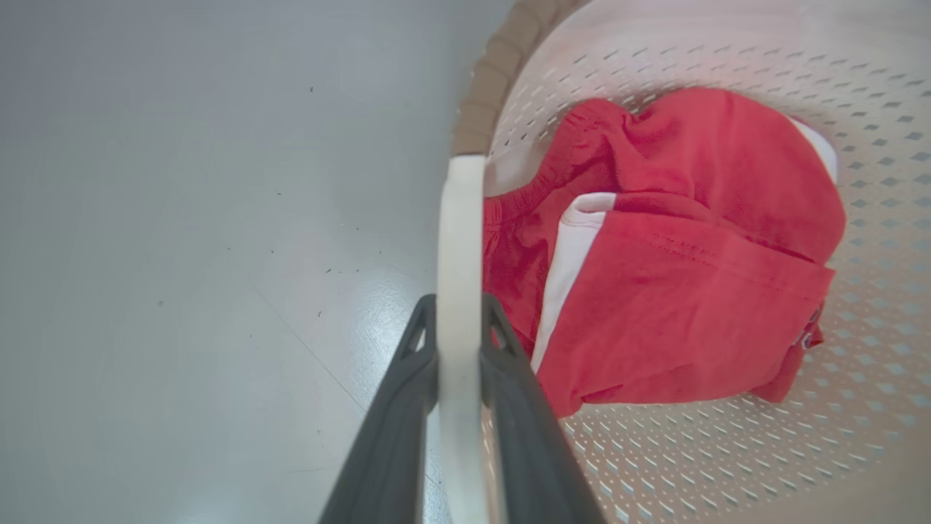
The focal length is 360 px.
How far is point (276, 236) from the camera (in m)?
0.264
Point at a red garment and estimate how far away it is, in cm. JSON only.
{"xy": [700, 290], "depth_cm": 17.8}
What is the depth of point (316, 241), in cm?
26.8
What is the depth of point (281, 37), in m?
0.242
